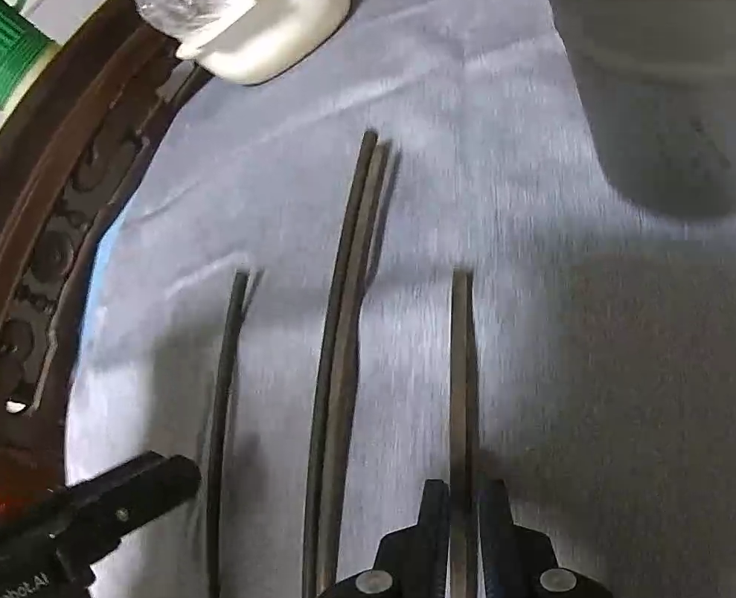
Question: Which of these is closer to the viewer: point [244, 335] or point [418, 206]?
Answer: Point [418, 206].

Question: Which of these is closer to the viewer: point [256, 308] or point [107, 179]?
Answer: Point [256, 308].

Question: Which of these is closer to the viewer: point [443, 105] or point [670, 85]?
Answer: Point [670, 85].

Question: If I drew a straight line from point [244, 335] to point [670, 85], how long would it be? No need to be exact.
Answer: 22cm.

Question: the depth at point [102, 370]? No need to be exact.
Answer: 34cm.

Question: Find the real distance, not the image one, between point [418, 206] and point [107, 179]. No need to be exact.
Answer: 46cm.

